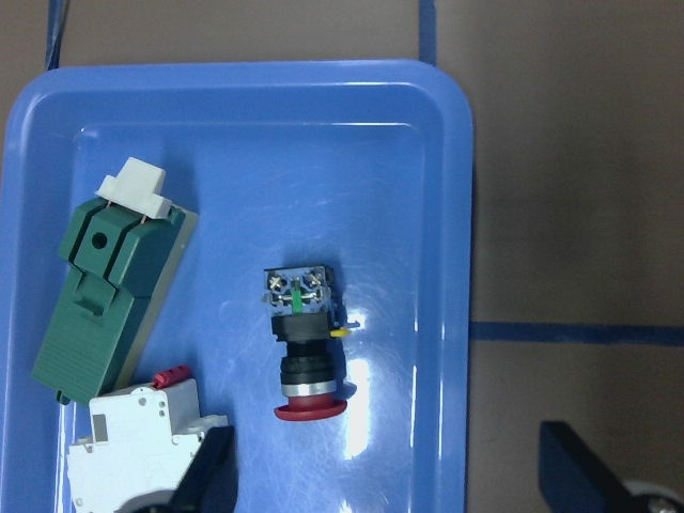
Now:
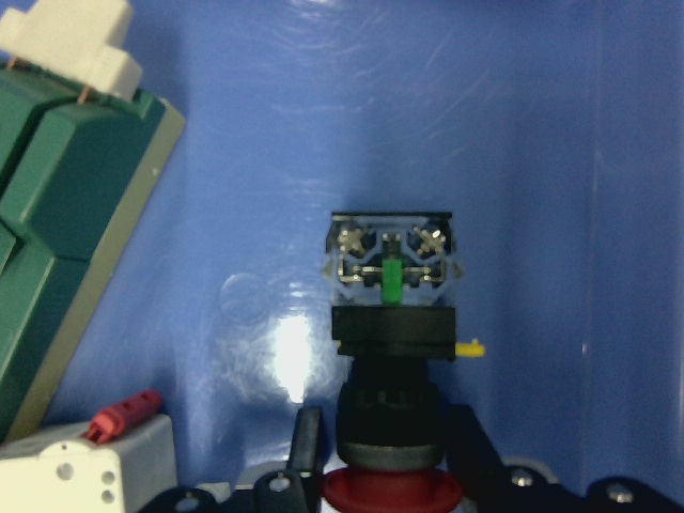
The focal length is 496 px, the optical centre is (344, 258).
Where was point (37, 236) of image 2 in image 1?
[126, 289]
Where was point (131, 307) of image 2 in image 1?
[173, 320]
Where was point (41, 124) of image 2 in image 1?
[125, 238]
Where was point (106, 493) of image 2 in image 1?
[161, 411]
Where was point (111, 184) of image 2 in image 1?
[159, 259]
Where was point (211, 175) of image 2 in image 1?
[212, 247]
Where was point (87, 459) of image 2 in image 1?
[152, 395]
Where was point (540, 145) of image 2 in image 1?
[390, 223]
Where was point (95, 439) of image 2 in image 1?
[155, 386]
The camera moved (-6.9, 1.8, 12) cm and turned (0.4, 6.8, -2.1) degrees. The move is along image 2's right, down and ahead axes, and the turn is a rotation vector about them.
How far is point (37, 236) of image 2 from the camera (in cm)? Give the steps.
In image 1: (126, 289)
Lens distortion: small
Without the rotation = (126, 289) rotated by (-0.4, -6.8, 2.1) degrees = (50, 285)
Shift in y = 285 - 236 = 49 px
Pixels from centre = 285 - 258 = 27 px
Depth = (focal length * move down - pixels from centre * move ahead) / shift = (496 * 1.8 - 27 * 12) / 49 = (892.8 - 324) / 49 = 568.8 / 49 = 11.6 cm
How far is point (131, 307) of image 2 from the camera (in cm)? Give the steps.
In image 1: (173, 320)
Lens distortion: small
Without the rotation = (173, 320) rotated by (-0.4, -6.8, 2.1) degrees = (101, 319)
Shift in x = 101 - 131 = -30 px
Pixels from centre = 101 - 344 = -243 px
Depth = (focal length * move right - pixels from centre * move ahead) / shift = (496 * (-6.9) - (-243) * 12) / (-30) = (-3422.4 - (-2916)) / (-30) = -506.4 / (-30) = 16.9 cm
